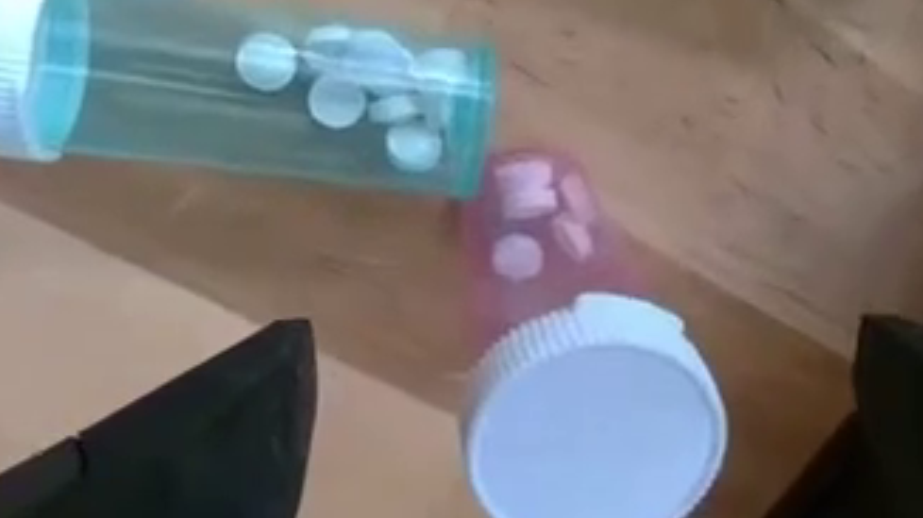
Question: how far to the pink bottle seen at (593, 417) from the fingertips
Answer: 19 millimetres

